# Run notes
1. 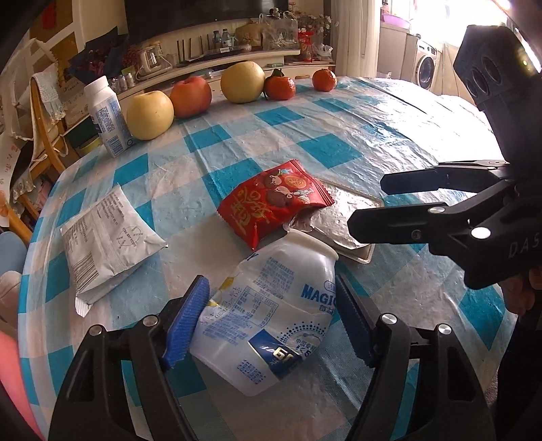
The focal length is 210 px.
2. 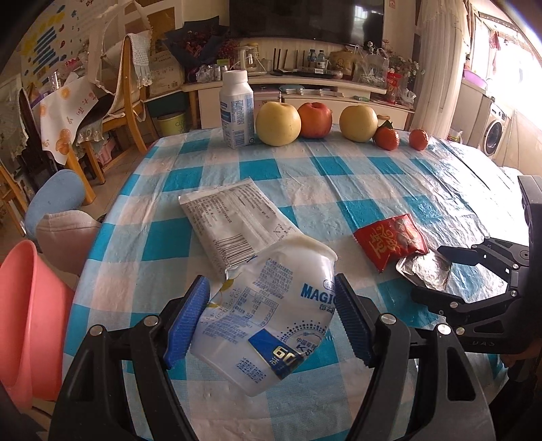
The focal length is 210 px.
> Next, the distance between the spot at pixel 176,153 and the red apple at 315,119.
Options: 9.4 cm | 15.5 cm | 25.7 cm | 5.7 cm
25.7 cm
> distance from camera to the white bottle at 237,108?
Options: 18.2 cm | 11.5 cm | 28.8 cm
28.8 cm
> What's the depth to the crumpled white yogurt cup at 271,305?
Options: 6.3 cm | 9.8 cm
9.8 cm
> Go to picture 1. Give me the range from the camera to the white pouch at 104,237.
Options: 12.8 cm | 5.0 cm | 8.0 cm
12.8 cm
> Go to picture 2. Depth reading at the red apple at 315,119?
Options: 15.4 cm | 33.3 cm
33.3 cm
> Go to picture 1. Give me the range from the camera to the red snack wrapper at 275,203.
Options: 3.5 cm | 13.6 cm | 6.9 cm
13.6 cm
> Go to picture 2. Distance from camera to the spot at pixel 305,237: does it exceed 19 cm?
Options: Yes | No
No
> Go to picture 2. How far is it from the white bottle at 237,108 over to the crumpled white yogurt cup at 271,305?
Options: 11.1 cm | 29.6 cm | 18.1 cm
29.6 cm
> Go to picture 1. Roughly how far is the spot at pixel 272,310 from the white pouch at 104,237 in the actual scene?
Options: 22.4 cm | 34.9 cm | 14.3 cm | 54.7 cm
14.3 cm
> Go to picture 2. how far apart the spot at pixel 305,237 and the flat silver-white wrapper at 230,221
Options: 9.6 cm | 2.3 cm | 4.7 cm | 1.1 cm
9.6 cm
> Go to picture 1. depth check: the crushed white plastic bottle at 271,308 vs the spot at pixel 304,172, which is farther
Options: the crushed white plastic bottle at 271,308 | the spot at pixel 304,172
the spot at pixel 304,172
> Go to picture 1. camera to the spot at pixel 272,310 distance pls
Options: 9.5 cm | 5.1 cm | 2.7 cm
9.5 cm
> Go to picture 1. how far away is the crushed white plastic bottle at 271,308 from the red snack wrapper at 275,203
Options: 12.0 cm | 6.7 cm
6.7 cm
